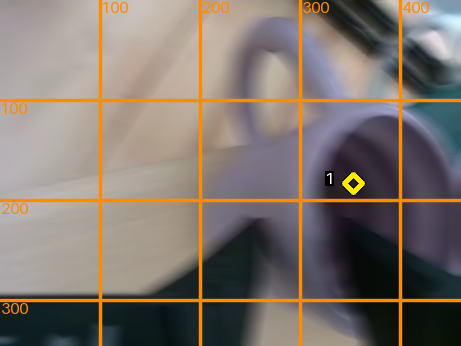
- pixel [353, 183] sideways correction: 28 millimetres right.
